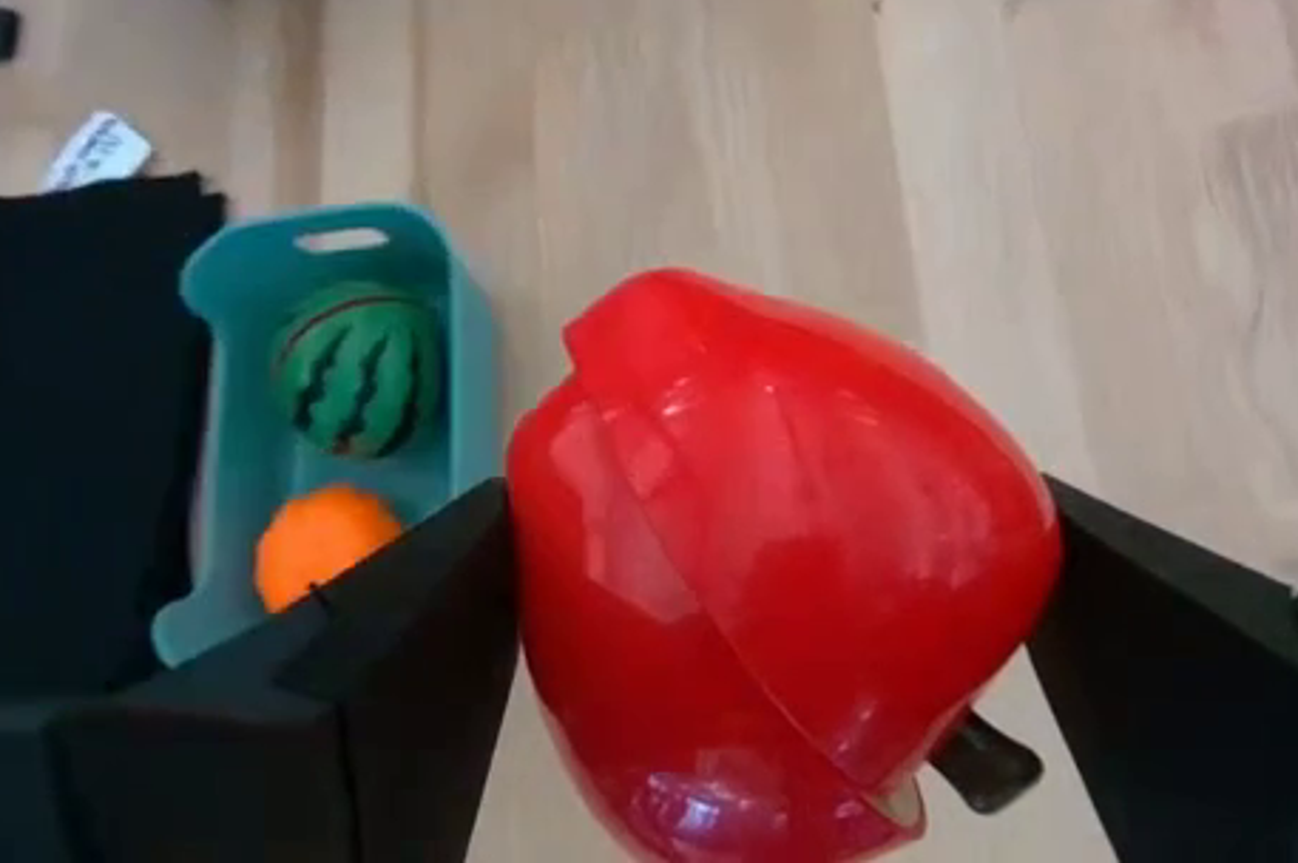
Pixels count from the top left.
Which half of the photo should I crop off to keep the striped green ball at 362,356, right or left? right
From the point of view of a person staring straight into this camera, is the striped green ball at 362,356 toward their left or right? right
